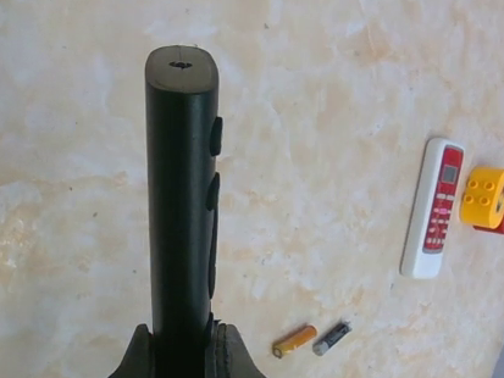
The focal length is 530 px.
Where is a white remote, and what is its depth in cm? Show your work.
Pixel: (431, 207)
Edge pixels: (419, 278), (448, 139)
Size in the image = sqrt((448 - 419)**2 + (278 - 139)**2) = 142 px
Physical size ~ 13.4 cm
Depth = focal length * physical size / size in the image = 530 * 13.4 / 142 = 50.0 cm
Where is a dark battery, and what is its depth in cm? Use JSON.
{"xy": [330, 337], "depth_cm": 45.1}
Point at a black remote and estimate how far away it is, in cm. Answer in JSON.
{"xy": [181, 157], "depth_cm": 9.7}
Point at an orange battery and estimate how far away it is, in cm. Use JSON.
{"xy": [294, 339], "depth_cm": 41.5}
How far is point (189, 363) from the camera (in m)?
0.124
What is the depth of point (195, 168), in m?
0.099
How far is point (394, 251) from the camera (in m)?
0.498
